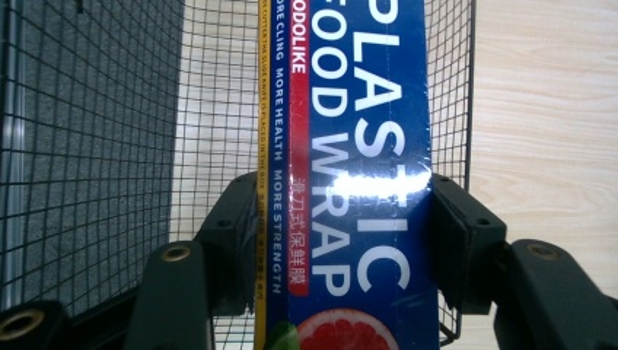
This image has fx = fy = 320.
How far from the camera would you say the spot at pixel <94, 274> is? 34.4 in
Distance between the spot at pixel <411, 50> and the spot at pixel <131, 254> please 38.6 in
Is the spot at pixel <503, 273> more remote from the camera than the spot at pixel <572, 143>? no
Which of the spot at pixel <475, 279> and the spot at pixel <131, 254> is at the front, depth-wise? the spot at pixel <475, 279>
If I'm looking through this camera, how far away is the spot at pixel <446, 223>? 3.1 in
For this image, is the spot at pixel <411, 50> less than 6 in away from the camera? yes
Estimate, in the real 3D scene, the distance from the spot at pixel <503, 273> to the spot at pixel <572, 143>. 17.0 in
